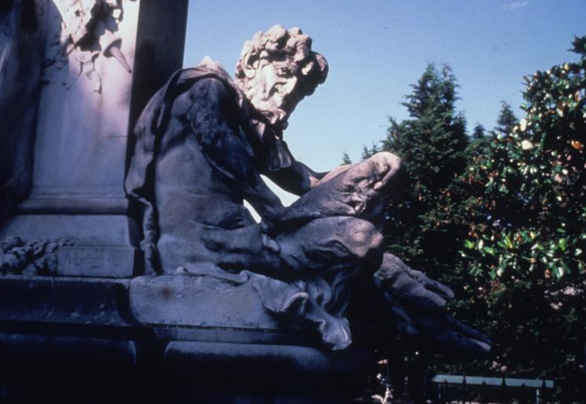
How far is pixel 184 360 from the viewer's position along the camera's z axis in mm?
2517

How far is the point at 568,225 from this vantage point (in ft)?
25.5

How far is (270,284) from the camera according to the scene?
8.63ft

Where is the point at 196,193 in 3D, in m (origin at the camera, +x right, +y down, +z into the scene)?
(-0.51, -0.04, 3.08)

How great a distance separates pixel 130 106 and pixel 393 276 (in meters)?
1.81

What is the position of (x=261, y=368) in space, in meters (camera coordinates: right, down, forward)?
(-0.14, 0.71, 2.49)

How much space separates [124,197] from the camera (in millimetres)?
3093

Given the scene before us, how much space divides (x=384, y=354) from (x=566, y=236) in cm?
449

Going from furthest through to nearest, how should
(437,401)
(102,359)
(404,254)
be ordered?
(404,254), (437,401), (102,359)

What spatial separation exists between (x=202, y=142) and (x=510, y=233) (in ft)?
22.8

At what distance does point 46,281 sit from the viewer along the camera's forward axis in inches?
108

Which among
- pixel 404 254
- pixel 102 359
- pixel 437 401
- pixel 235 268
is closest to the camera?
pixel 102 359

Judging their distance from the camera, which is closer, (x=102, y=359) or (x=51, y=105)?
(x=102, y=359)

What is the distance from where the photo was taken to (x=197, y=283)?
272 cm

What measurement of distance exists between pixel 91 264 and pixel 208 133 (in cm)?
88

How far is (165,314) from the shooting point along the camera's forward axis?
269 centimetres

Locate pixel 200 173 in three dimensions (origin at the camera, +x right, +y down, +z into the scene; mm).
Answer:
(-493, -150, 3099)

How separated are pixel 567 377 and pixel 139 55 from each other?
346 inches

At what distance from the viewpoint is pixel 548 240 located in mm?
8640

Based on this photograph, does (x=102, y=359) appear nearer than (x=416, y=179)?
Yes

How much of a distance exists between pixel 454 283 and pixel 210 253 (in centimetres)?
1665

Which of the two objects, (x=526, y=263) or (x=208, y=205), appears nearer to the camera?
(x=208, y=205)

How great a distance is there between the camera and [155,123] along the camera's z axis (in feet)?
10.3
